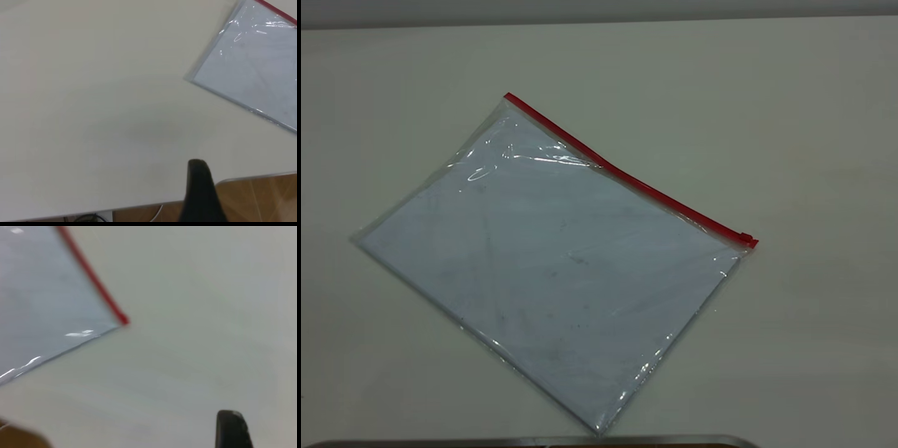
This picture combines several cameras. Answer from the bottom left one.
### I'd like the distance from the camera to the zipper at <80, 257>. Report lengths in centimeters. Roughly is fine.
61 cm

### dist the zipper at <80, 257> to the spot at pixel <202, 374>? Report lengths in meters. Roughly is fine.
0.27 m

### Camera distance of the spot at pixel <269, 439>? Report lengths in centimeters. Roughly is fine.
48 cm

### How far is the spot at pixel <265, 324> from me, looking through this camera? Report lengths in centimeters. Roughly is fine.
57 cm

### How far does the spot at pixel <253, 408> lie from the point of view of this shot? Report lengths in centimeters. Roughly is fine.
50 cm

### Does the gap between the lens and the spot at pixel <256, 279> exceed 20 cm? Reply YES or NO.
YES

